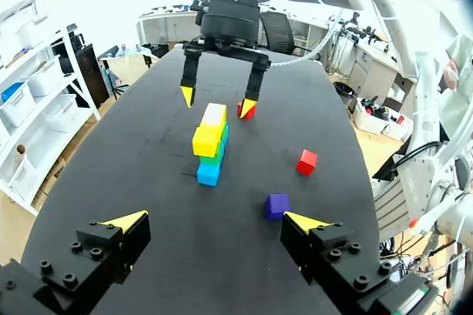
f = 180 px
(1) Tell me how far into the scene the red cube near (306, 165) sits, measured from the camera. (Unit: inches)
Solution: 11.7 in from the camera.
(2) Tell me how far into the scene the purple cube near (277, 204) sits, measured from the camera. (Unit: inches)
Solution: 9.7 in from the camera.
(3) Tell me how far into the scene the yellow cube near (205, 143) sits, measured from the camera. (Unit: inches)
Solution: 9.8 in from the camera.
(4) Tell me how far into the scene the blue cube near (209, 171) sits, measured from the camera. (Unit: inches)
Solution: 11.2 in from the camera.
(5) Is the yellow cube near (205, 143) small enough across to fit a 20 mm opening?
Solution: No
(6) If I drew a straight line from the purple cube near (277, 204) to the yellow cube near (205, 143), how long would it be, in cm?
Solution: I get 13.7 cm.
